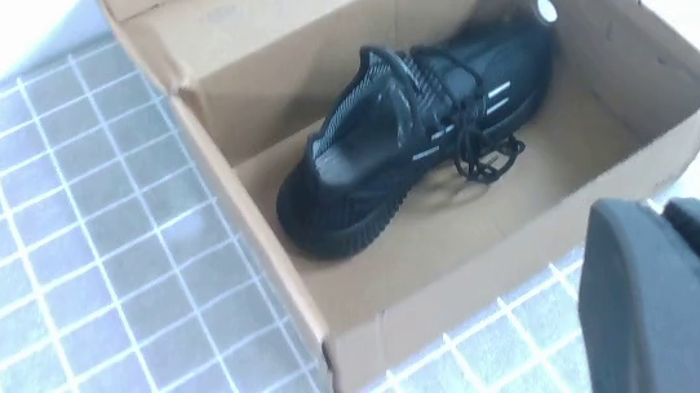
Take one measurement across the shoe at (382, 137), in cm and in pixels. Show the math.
True span ≈ 25.0 cm
Endpoints: (279, 191), (550, 51)
Apparent span = √((550 − 279)² + (191 − 51)²) = 305 px
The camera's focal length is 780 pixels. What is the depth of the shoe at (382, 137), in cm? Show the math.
Depth = focal length × true span / apparent span = 780 × 25.0 / 305 = 63.9 cm
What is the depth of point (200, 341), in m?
0.57
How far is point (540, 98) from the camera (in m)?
0.65
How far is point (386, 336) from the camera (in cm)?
48.0
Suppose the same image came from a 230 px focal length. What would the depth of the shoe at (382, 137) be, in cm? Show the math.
Depth = focal length × true span / apparent span = 230 × 25.0 / 305 = 18.9 cm
